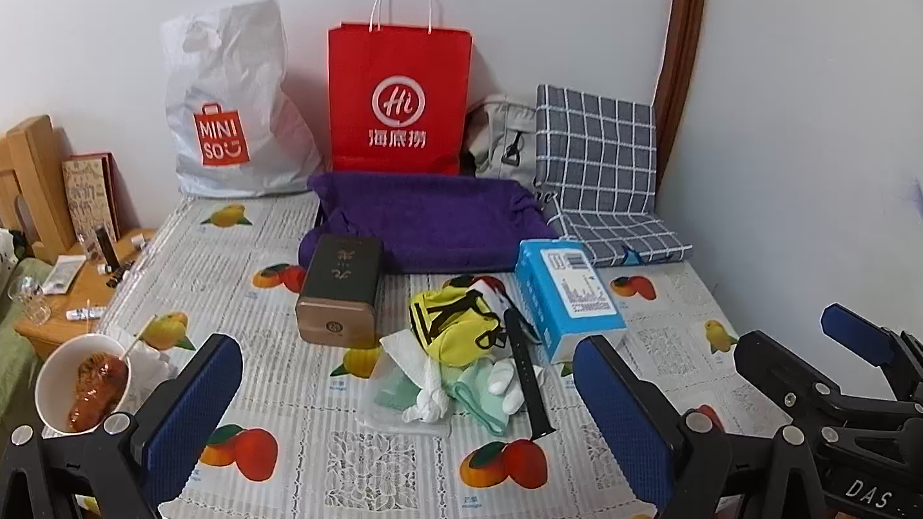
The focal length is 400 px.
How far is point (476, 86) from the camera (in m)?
0.736
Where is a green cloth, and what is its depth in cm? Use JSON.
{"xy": [473, 390], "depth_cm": 33.5}
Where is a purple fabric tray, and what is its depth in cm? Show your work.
Pixel: (427, 218)
Edges: (316, 221), (552, 228)
Size in pixels = sqrt((552 - 316)^2 + (228 - 221)^2) = 236 px
Actual size: about 35.4 cm
Depth = focal length * actual size / size in pixels = 400 * 35.4 / 236 = 60.0 cm
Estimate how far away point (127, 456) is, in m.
0.054
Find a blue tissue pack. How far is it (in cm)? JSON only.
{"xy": [566, 302], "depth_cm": 40.6}
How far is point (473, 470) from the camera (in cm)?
30.1
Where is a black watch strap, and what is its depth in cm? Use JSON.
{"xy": [527, 376], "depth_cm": 35.7}
